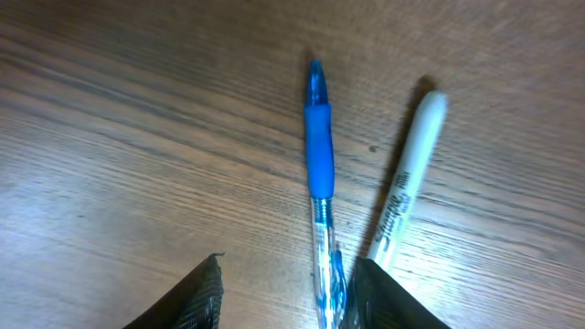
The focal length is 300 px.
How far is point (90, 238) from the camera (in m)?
0.16
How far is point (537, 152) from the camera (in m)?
0.13
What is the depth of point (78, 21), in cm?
12.5
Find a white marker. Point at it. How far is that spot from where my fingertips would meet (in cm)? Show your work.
Where the fingertips would meet: at (289, 272), depth ≈ 9.5 cm
White marker: at (431, 111), depth ≈ 11.9 cm
Ahead = object depth − fingertip depth = 11.9 − 9.5 = 2.4 cm
Right of the fingertips ≈ 5.8 cm
Down from the fingertips ≈ -5.6 cm
Distance = √(ahead² + right² + down²) = √(2.4² + 5.8² + (-5.6)²) = 8.4 cm
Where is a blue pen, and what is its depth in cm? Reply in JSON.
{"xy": [330, 281], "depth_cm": 15.2}
